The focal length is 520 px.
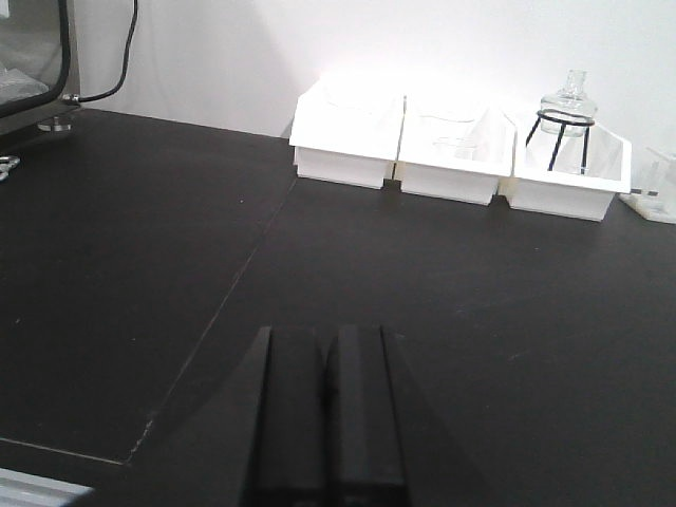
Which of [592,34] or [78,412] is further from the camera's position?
[592,34]

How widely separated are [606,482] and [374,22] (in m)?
0.75

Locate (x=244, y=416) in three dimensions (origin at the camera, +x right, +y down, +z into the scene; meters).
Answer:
(-0.012, 0.029, 0.082)

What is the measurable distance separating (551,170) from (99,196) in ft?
2.08

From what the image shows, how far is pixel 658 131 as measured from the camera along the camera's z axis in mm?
907

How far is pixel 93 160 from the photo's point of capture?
0.76 metres

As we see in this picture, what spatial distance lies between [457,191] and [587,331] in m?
0.32

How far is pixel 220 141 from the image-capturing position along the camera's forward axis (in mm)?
915

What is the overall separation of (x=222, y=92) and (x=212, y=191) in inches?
13.14

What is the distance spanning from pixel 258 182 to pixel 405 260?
27.5cm

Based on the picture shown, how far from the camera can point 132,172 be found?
0.73 m

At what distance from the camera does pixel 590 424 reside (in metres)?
0.38

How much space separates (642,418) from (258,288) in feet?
1.07

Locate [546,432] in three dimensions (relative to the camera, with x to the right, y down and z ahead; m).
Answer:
(0.156, 0.142, 0.367)

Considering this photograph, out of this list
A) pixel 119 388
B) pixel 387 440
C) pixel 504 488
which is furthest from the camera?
pixel 119 388

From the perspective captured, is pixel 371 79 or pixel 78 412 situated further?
pixel 371 79

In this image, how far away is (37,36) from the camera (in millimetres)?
820

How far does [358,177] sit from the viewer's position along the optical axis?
78.7cm

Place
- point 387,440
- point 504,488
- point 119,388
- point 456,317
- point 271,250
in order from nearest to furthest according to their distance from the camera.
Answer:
point 387,440
point 504,488
point 119,388
point 456,317
point 271,250

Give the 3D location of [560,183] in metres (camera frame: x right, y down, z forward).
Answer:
(0.332, -0.065, 0.736)

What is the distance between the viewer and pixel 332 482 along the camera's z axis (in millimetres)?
73

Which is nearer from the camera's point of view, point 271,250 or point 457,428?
point 457,428

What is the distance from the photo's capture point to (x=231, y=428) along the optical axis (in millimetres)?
79
